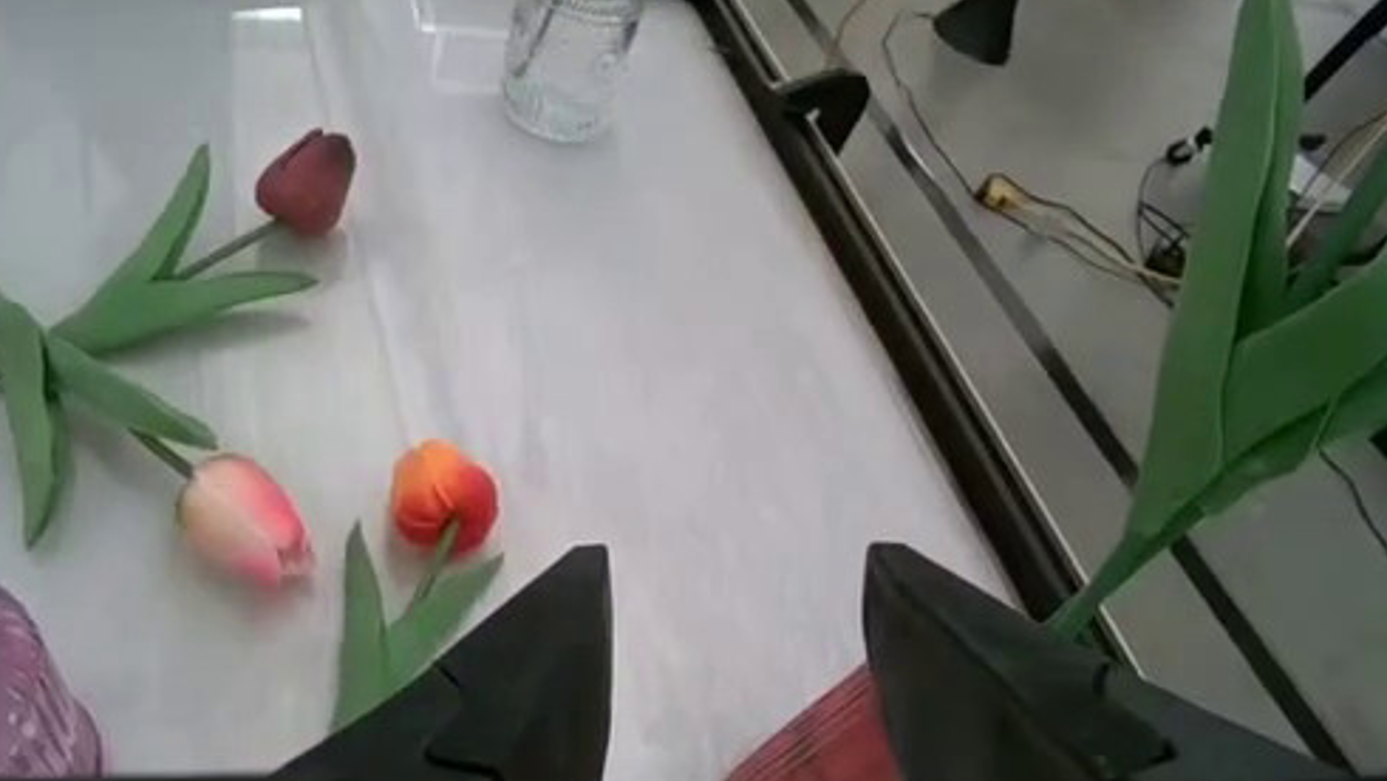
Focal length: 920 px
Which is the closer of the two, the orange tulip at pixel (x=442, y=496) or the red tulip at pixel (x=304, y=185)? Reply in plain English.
The orange tulip is in front.
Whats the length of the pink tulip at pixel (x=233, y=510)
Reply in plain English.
I'd say 4.7 centimeters.
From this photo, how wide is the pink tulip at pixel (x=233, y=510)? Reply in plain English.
It's about 3.0 centimeters across.
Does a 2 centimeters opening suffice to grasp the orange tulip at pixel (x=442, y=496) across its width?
no
